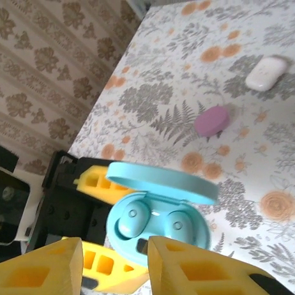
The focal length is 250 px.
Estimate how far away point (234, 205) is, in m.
0.375
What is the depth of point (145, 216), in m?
0.141
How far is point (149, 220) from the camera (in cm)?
14.2
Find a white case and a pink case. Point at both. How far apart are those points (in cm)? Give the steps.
White case: pixel (265, 73), depth ~ 40.3 cm
Pink case: pixel (211, 120), depth ~ 43.1 cm
Offset across the image ~ 10.7 cm
Depth offset = 43.1 - 40.3 = 2.8 cm
Total distance = sqrt(offset across the image**2 + depth offset**2) = sqrt(10.7**2 + 2.8**2) = 11.1 cm
